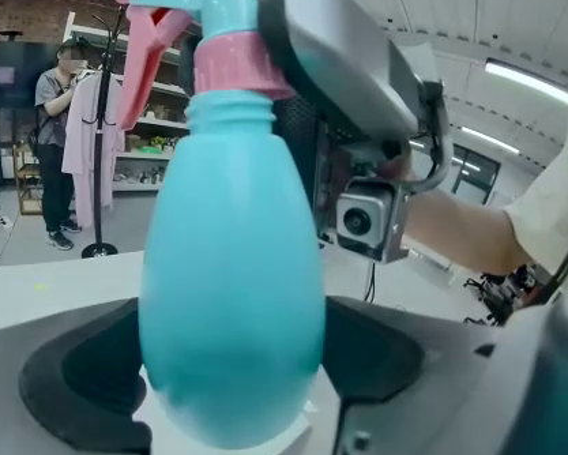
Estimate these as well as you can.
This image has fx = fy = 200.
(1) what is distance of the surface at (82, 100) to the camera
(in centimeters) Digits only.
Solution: 64.6
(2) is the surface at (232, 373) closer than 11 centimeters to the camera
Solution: Yes.
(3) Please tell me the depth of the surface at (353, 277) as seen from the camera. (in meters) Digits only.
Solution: 2.423
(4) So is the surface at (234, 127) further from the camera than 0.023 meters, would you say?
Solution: Yes.
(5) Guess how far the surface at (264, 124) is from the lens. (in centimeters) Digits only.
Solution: 5.8
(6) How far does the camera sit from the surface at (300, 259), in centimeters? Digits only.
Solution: 6.2
